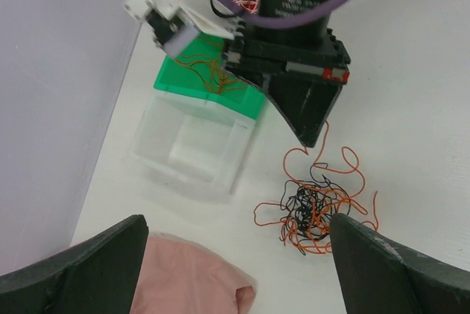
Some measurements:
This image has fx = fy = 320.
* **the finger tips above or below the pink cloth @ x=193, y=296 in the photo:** Above.
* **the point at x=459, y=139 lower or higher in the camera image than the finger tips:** Higher.
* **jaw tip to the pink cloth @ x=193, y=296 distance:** 0.356 metres.
